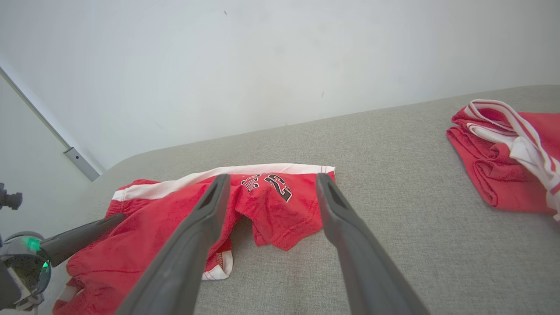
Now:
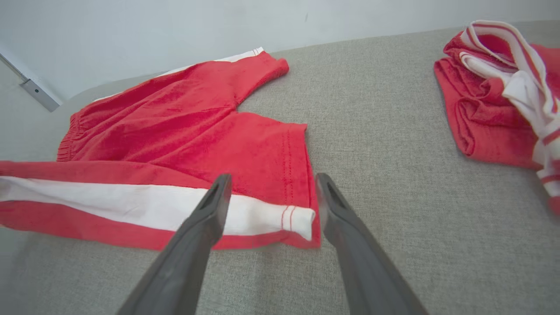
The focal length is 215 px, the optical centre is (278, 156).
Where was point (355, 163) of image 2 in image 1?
[401, 218]
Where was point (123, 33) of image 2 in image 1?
[165, 110]
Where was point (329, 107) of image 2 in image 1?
[366, 171]
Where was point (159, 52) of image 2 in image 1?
[195, 125]
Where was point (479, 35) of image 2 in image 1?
[479, 108]
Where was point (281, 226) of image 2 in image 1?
hidden
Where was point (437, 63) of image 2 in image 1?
[449, 131]
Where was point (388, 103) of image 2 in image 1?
[416, 166]
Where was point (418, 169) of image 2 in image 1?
[456, 221]
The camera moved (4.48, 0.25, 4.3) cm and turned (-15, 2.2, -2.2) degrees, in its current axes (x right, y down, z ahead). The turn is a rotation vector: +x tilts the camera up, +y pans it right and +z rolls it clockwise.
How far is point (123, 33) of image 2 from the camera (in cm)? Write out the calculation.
Match in image 1: (165, 110)
Lens distortion: too large to triangulate
Depth ≈ 56.2 cm
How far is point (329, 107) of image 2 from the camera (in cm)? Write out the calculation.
Match in image 1: (366, 171)
Lens distortion: small
Corrected for the turn = (366, 171) rotated by (15, -2.2, 2.2) degrees = (358, 118)
Parallax in x = 358 - 329 = 29 px
Pixels from centre = 358 - 278 = 80 px
Depth = (focal length · move right - pixels from centre · move ahead) / parallax = (215 · 4.48 - 80 · 4.3) / 29 = (963.2 - 344) / 29 = 619.2 / 29 = 21.4 cm
